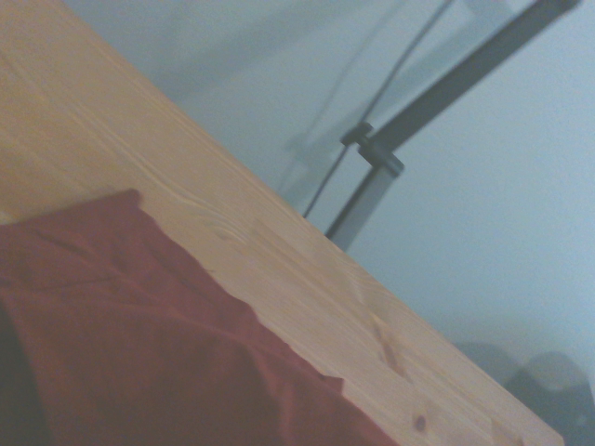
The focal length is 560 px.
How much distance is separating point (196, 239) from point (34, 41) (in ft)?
0.55

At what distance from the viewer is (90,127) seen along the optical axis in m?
0.37

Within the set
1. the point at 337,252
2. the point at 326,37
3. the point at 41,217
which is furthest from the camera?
the point at 326,37

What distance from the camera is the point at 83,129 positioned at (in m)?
0.37

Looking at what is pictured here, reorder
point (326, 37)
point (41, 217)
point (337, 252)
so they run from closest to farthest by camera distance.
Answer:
point (41, 217) < point (337, 252) < point (326, 37)

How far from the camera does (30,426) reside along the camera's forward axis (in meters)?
0.24

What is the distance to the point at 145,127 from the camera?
1.347 ft

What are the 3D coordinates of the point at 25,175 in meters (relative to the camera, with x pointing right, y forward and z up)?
(-0.152, 0.320, 0.031)

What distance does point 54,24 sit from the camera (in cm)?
39.4

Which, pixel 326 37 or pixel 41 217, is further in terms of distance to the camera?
pixel 326 37

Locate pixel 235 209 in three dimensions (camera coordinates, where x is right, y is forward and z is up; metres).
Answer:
(-0.046, 0.439, 0.016)

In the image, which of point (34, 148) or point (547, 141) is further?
point (547, 141)

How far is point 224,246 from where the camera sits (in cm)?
40.9

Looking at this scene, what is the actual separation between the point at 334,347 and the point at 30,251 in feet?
0.80

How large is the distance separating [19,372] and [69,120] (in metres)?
0.18

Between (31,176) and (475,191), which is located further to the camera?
(475,191)

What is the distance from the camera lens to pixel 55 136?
34.9cm

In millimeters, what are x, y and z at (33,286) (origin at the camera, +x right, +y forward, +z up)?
(-127, 276, -28)

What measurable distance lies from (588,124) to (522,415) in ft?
1.49

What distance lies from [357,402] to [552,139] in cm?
60.9

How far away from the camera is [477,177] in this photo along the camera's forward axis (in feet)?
3.00

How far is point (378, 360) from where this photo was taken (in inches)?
18.99

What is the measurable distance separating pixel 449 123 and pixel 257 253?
535 mm
